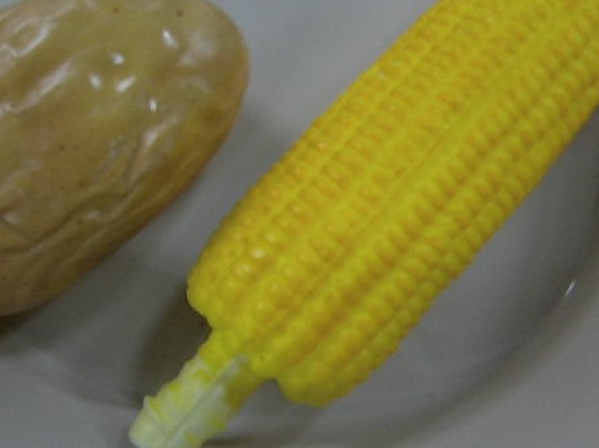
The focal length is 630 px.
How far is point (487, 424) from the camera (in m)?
0.147
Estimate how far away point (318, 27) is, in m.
0.178
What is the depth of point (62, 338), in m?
0.169
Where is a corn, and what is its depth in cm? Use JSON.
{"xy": [339, 249], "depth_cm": 13.1}
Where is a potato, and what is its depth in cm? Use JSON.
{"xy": [63, 119], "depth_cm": 13.4}
